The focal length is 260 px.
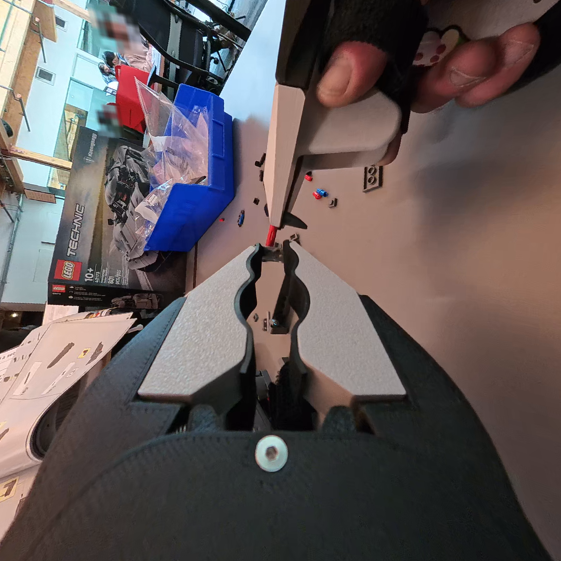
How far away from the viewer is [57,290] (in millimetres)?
507

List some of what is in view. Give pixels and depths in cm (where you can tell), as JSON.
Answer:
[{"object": "Lego box", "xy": [97, 230], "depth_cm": 55.6}, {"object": "open instruction booklet", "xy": [46, 365], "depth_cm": 42.9}, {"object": "grey table", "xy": [468, 264], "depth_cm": 15.6}, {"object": "red pin", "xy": [270, 235], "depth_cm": 15.2}, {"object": "blue bin", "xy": [195, 176]}]

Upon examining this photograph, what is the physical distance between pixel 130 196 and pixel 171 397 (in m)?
0.69

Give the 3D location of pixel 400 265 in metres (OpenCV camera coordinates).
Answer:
(0.085, -0.011, 0.190)

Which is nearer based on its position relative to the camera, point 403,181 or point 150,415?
point 150,415

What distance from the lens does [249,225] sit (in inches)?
15.35

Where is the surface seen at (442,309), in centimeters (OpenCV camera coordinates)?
(9.9, 1.7, 16.4)

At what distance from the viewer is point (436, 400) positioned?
0.06 meters

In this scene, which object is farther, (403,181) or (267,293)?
(267,293)

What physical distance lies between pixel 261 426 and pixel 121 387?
220mm

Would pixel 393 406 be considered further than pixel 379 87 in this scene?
No

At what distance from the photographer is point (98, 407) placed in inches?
2.37

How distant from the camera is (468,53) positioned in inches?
4.41

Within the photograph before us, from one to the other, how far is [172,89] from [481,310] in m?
2.63

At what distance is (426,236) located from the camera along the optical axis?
176mm

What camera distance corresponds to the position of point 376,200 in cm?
21.1

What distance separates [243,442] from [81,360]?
47.1 centimetres

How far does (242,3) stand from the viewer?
8.730ft
